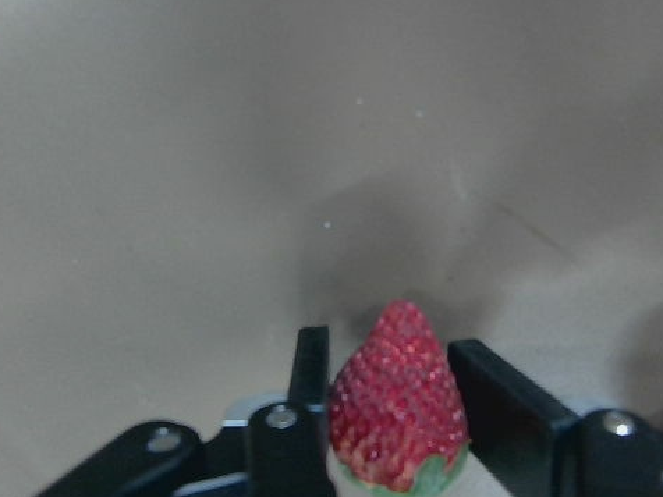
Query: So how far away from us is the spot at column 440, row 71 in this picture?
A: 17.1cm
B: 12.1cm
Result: B
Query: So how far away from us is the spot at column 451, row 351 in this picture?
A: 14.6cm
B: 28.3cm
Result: A
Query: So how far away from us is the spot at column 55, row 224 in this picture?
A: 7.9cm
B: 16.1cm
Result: B
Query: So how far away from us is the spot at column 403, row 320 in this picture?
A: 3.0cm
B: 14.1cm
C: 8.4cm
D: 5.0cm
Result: B
